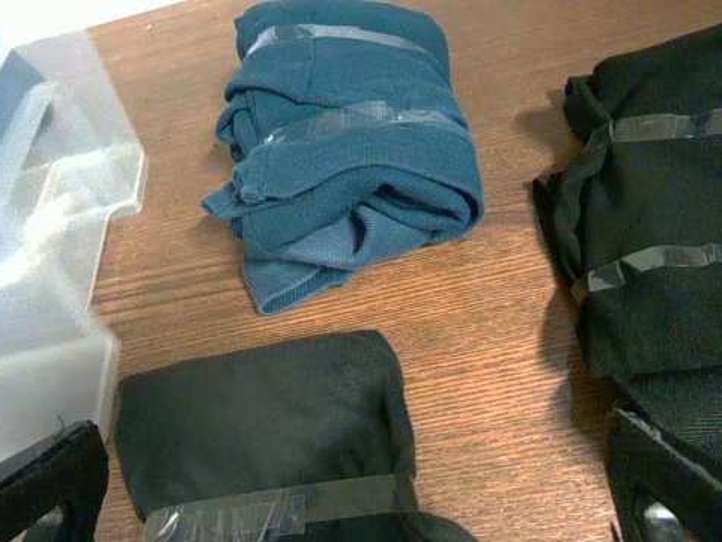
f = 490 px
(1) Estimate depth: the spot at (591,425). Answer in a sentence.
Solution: Looking through the camera, the spot at (591,425) is about 19.8 centimeters away.
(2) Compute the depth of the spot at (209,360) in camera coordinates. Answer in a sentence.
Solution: The estimated depth of the spot at (209,360) from the camera is 20.3 centimeters.
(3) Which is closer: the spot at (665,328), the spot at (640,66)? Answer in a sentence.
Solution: Of the spot at (665,328) and the spot at (640,66), the camera is closer to the spot at (665,328).
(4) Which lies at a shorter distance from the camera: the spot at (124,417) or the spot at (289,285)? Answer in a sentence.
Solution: In this photo, of the spot at (124,417) and the spot at (289,285), the one closer to the camera is the spot at (124,417).
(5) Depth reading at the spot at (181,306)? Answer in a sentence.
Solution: Relative to the camera, the spot at (181,306) sits at a depth of 26.4 centimeters.
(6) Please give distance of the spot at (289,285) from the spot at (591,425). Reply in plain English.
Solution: Straight-line distance, the spot at (289,285) to the spot at (591,425): 14.8 centimeters.
